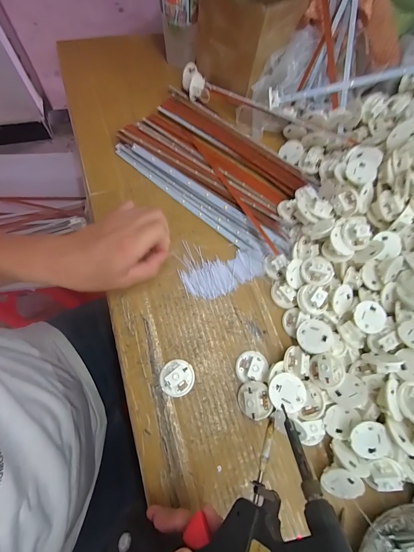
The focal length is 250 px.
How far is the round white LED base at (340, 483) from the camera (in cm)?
25.4
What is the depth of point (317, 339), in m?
0.29
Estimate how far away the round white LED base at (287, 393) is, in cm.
27.3
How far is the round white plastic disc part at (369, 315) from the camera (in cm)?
30.8
